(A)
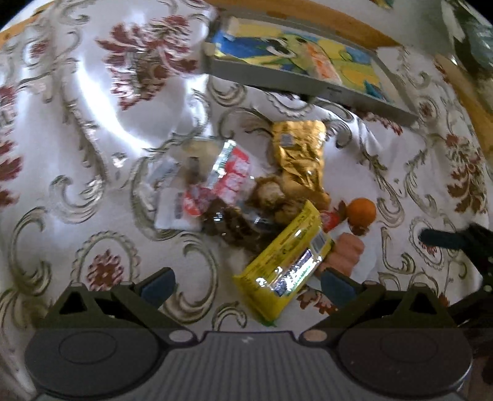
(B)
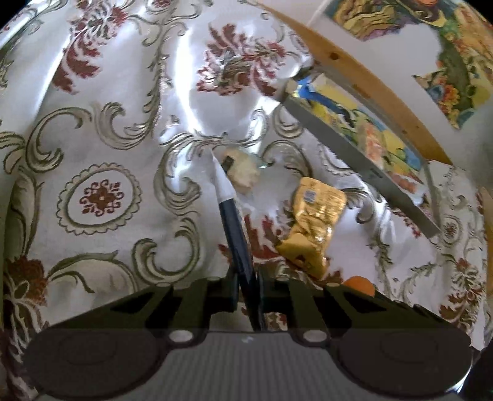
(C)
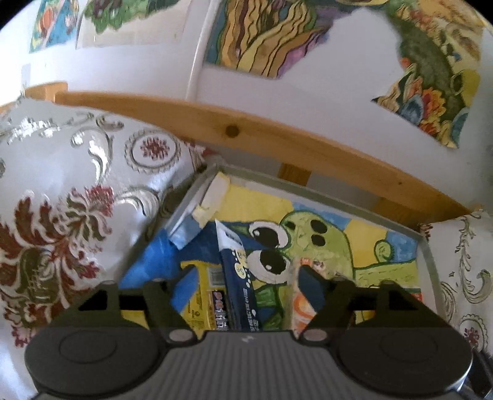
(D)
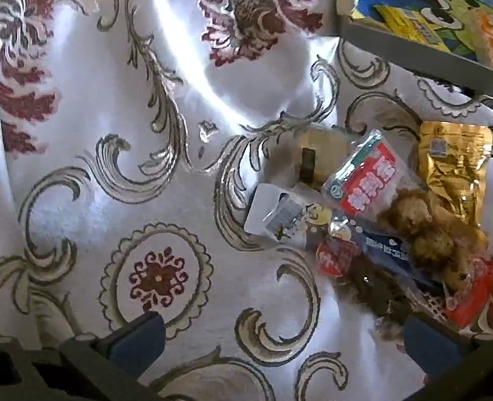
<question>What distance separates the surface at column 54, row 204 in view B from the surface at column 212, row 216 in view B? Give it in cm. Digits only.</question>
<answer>13.8</answer>
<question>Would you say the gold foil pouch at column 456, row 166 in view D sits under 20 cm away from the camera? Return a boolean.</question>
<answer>false</answer>
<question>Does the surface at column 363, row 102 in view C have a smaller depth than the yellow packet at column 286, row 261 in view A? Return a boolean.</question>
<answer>false</answer>
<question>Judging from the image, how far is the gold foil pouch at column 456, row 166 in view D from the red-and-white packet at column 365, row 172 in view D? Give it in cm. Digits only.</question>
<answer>7.6</answer>
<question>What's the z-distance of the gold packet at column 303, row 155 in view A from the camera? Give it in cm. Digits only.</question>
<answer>23.6</answer>
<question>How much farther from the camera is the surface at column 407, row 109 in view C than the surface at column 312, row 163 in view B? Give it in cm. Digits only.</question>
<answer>6.0</answer>
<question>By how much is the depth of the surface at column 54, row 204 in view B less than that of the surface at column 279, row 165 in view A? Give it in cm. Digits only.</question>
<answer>11.9</answer>
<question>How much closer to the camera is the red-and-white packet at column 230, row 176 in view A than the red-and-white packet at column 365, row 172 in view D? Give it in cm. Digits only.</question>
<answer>3.8</answer>
